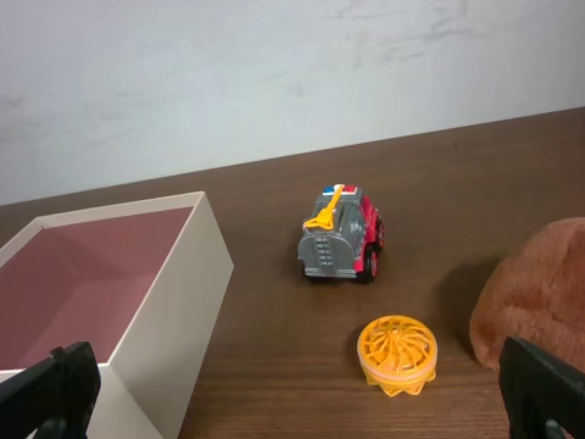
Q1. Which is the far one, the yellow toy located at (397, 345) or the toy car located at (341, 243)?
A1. The toy car, I'd say.

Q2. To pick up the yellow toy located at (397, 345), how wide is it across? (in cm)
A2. It measures about 5.0 centimetres.

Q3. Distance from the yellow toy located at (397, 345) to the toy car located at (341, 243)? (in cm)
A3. It comes to 8.8 centimetres.

